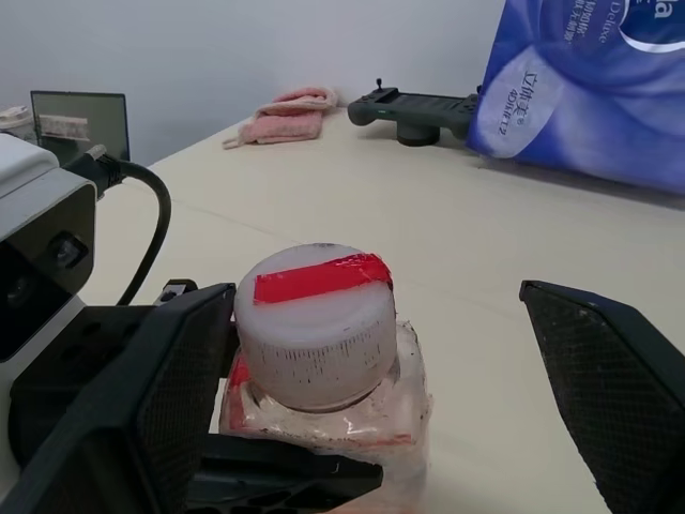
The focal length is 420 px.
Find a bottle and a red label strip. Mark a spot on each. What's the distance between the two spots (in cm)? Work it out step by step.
Bottle: pixel (326, 377), depth ≈ 9.3 cm
Red label strip: pixel (348, 272), depth ≈ 10.1 cm
Offset in the image plane ≈ 2.3 cm
Depth offset = 10.1 − 9.3 = 0.8 cm
Straight-line distance = √(offset in the image plane² + depth offset²) = √(2.3² + 0.8²) = 2.4 cm
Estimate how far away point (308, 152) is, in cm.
64.5
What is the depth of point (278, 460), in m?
0.10
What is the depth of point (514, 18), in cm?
45.4
